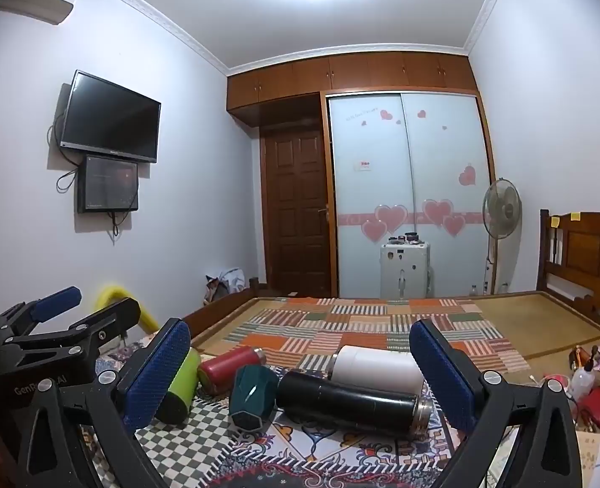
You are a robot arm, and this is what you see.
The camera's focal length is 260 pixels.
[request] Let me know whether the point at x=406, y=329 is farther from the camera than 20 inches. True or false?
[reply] True.
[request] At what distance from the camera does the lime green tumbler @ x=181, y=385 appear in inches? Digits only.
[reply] 12.5
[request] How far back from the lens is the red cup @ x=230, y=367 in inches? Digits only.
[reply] 15.5
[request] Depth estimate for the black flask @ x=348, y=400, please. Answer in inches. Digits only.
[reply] 10.9
